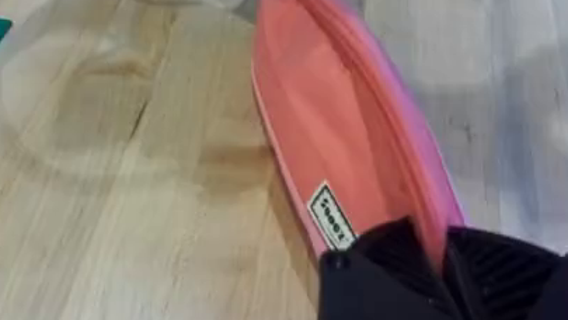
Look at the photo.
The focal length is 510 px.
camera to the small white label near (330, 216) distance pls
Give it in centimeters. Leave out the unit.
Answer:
21.5
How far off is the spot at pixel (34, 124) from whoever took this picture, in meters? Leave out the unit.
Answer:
0.331
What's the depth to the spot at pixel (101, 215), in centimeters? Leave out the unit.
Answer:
29.4
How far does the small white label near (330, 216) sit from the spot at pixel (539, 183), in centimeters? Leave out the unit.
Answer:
16.2
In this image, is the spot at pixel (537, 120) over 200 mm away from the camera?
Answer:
Yes
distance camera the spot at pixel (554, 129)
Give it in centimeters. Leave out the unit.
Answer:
32.6
